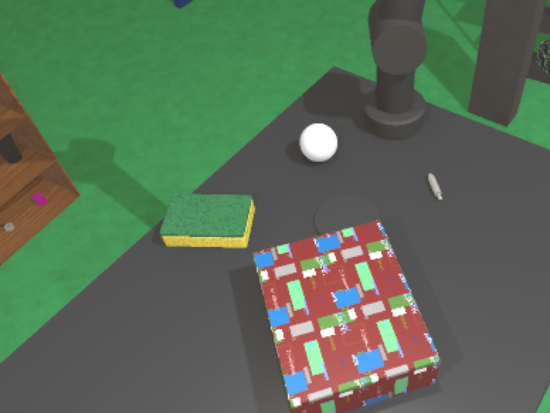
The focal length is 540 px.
is the sponge at (209,220) further away than 2m from cam
Yes or no?
No
Is the box at (343,322) out past 0.91m from the camera? Yes or no?
No
What's the length of the vector from the ball at (318,142) to the box at (343,322)? (in m)
~0.313m
